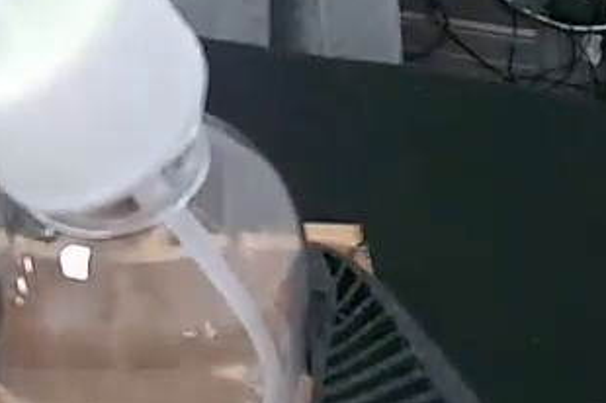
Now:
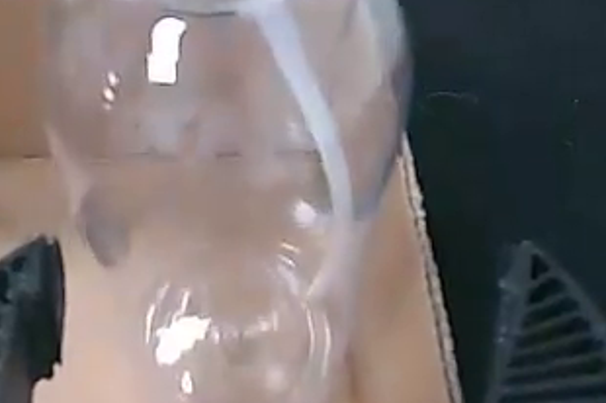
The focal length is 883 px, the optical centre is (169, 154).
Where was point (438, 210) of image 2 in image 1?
out of view
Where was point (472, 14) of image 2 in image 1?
[450, 237]
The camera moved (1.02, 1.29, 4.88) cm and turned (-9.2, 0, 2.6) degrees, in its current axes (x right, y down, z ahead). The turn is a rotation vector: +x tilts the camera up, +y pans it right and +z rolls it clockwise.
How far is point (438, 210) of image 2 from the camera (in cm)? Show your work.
Match in image 1: out of view, so can't triangulate
Depth ≈ 18.9 cm
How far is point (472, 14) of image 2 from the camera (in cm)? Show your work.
Match in image 1: (450, 237)
Lens distortion: small
With the camera's turn undone = (450, 237) rotated by (9.2, 0, -2.6) degrees = (450, 82)
Shift in y = 82 - 14 = 68 px
Pixels from centre = 82 - 154 = -72 px
Depth = (focal length * move down - pixels from centre * move ahead) / shift = (883 * 1.29 - (-72) * 4.88) / 68 = (1139.07 - (-351.36)) / 68 = 1490.43 / 68 = 21.9 cm
